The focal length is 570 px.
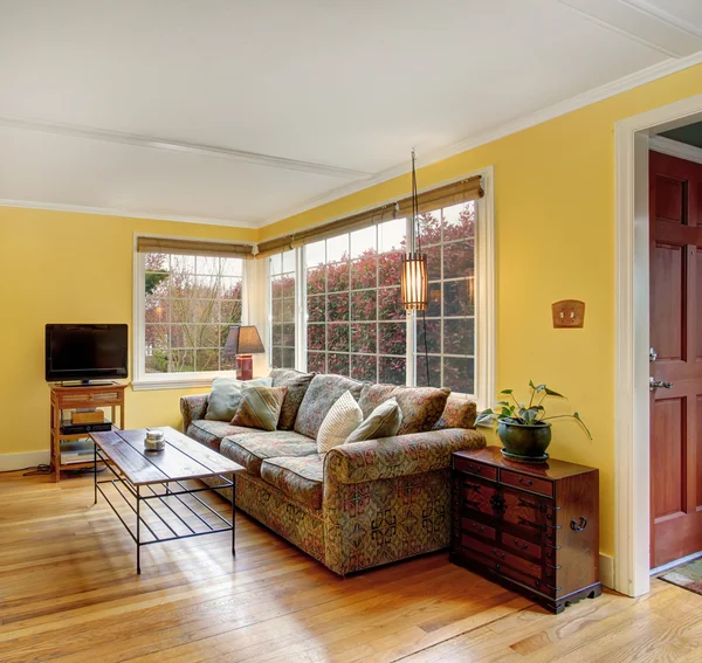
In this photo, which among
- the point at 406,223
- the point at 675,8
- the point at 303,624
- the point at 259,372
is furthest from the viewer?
the point at 259,372

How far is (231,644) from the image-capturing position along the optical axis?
7.41 feet

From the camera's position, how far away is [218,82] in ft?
8.70

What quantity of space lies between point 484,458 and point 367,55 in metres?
1.99

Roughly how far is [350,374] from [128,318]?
7.71 ft

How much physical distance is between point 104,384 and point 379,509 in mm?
3428

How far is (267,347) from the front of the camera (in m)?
6.16

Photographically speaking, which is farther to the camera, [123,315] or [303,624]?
[123,315]

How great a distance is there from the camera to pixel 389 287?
14.1 feet

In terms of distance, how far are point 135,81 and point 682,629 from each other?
11.1 feet

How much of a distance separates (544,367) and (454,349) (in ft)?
2.35

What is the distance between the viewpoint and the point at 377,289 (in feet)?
14.5

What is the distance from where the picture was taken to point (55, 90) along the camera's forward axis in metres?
2.74

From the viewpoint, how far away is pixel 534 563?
103 inches

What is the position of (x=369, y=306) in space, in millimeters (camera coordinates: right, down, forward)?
(143, -194, 4508)

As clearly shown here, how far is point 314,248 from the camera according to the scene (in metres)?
5.30

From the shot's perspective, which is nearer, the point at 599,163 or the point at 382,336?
the point at 599,163

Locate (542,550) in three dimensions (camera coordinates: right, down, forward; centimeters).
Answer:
(86, 98, 257)

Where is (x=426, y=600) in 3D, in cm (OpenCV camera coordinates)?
(35, 124, 263)

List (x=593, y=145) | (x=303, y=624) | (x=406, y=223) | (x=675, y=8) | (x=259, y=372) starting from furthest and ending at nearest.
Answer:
(x=259, y=372), (x=406, y=223), (x=593, y=145), (x=303, y=624), (x=675, y=8)

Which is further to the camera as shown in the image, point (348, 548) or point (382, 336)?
point (382, 336)

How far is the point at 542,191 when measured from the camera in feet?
10.2

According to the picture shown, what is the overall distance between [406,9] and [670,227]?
1.86 meters
